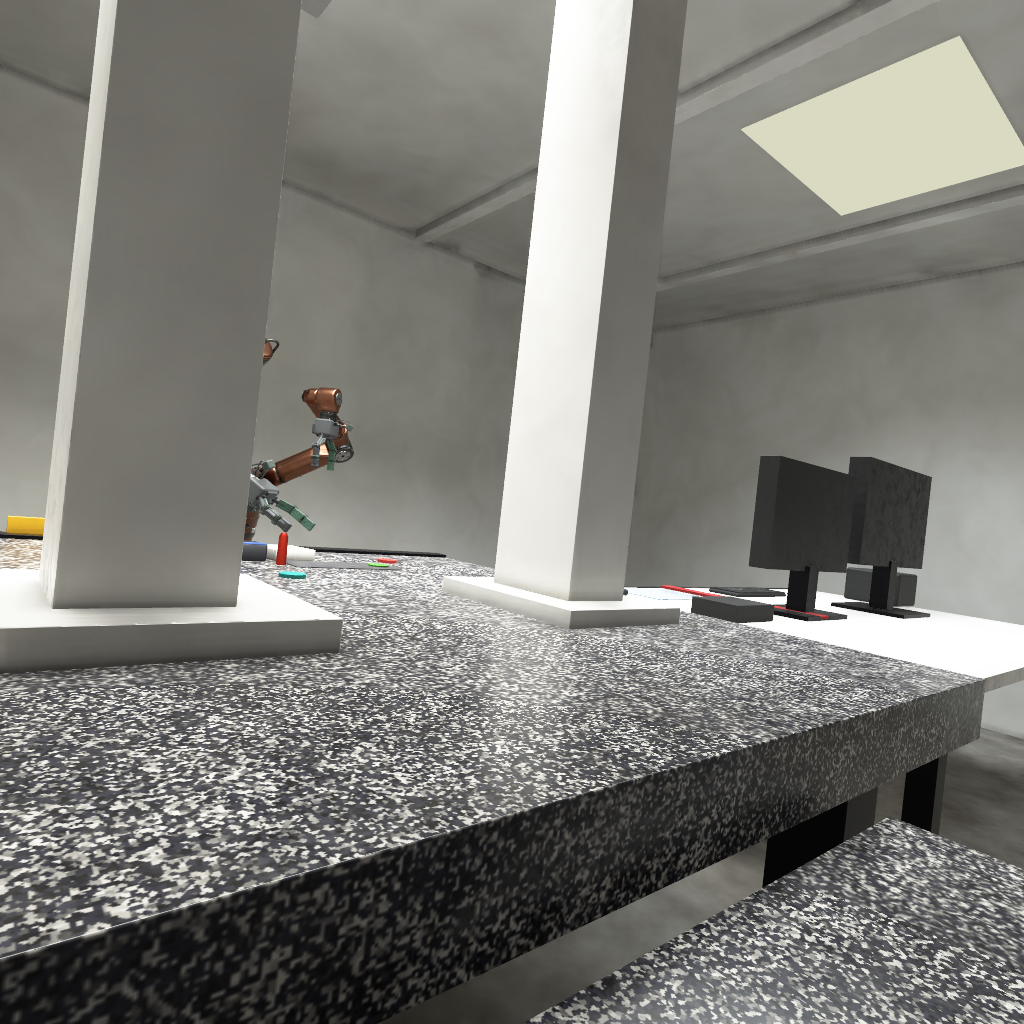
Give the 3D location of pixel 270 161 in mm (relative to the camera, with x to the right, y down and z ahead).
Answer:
(-346, -502, 922)

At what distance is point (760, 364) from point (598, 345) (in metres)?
4.536

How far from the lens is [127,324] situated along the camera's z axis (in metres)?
0.824

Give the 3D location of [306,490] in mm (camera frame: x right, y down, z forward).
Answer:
(-1398, -146, 4374)

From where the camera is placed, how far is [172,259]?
852 millimetres

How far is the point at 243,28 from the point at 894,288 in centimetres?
506.7

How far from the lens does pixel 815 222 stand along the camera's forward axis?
154.44 inches

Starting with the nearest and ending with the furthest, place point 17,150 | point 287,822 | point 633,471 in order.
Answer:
point 287,822
point 633,471
point 17,150

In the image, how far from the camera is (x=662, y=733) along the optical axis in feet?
2.385

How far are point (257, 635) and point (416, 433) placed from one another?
4.119 metres

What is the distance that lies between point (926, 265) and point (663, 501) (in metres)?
2.743

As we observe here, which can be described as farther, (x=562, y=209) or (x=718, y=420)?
(x=718, y=420)

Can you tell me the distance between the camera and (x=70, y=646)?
726 millimetres

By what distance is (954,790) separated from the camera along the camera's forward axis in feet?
9.629

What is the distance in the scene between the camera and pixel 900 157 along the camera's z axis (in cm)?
317.8

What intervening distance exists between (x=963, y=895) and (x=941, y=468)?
14.783 feet

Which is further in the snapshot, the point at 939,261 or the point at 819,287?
the point at 819,287

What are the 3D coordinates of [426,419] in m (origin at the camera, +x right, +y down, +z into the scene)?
(-0.656, -0.710, 4.934)

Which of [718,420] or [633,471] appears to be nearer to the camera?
[633,471]

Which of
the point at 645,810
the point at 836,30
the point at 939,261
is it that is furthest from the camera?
the point at 939,261

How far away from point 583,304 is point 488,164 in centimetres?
264.0

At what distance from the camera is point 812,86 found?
275.8 centimetres

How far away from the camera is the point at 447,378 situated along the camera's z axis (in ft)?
16.498
